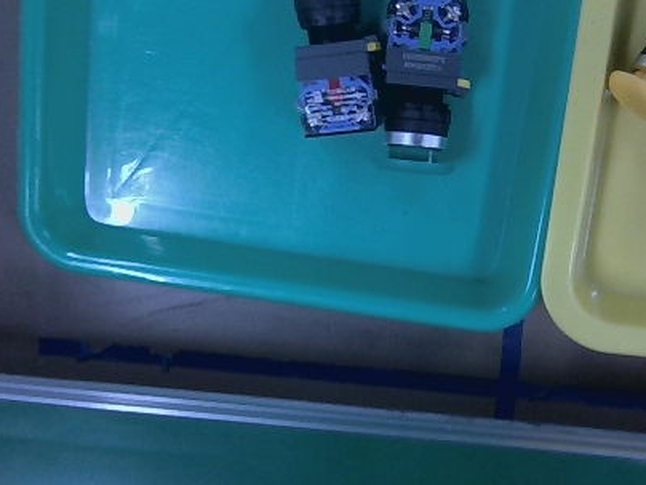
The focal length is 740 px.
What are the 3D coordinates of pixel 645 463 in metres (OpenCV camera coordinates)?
(0.136, 0.093, 0.299)

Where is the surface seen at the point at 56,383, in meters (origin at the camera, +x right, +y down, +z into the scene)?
(-0.121, 0.065, 0.349)

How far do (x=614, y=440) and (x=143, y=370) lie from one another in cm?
23.9

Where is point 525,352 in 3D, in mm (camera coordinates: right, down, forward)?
(104, 56, 372)

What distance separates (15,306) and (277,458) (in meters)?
0.174

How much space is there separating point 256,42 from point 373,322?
0.147 metres

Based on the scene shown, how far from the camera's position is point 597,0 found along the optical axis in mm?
309

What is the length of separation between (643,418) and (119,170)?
0.960 ft

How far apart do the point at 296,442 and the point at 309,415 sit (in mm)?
15

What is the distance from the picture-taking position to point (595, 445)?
0.310 meters

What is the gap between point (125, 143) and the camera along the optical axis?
37.8 centimetres

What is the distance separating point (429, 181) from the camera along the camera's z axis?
36.2 cm

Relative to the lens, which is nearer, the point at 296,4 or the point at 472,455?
the point at 472,455

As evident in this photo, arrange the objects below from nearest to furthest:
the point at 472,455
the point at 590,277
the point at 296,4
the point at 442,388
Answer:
the point at 472,455 < the point at 296,4 < the point at 590,277 < the point at 442,388

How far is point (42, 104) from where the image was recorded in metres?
0.359

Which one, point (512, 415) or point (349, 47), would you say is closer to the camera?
point (349, 47)

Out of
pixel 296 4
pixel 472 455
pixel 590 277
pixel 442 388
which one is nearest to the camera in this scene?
pixel 472 455

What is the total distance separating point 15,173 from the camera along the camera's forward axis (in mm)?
391

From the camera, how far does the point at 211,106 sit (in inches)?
14.55

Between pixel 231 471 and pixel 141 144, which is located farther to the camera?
pixel 141 144

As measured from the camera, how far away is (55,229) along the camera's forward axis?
0.370 m

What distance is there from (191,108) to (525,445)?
0.726 ft

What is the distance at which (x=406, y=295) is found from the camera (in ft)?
1.160
